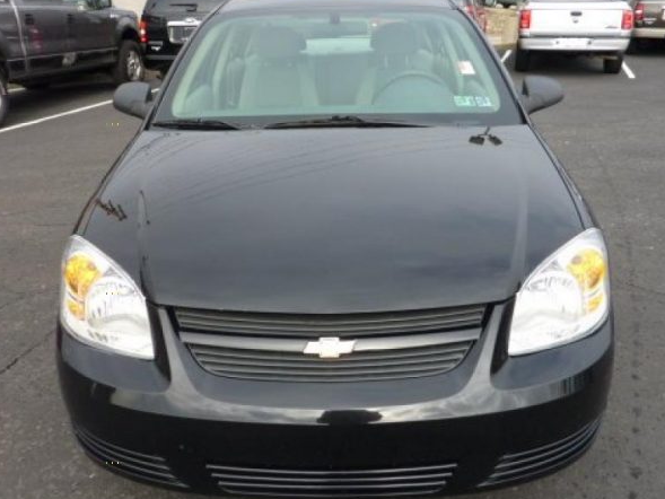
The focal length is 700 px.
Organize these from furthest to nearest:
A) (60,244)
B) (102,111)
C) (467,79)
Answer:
(102,111) > (60,244) > (467,79)

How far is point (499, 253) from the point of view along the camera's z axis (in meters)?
2.01

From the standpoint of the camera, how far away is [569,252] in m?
2.07

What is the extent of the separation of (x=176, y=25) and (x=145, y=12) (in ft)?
2.07

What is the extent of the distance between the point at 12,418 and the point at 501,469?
186 centimetres

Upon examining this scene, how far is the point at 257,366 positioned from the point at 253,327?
10 centimetres

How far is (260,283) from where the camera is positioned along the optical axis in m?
1.91

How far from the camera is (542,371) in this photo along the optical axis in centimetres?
189

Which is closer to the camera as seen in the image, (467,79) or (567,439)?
(567,439)

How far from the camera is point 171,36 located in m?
10.3

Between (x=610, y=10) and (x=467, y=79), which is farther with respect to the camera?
(x=610, y=10)

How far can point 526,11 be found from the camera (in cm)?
1155

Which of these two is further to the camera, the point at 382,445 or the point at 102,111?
the point at 102,111

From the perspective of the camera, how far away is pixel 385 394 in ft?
5.92

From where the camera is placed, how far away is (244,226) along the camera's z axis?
7.06 feet

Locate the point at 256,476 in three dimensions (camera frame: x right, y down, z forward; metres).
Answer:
(-0.20, 0.61, 1.88)

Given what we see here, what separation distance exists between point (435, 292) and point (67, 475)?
144 centimetres

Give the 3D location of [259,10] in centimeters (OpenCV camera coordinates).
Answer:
(-38, -123, 360)

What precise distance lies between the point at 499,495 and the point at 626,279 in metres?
1.99

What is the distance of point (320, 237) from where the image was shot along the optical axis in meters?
2.07

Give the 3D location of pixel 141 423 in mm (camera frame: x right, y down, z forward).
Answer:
(-508, 465, 1880)

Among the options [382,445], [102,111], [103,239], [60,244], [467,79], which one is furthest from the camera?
[102,111]

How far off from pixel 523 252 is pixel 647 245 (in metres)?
2.69
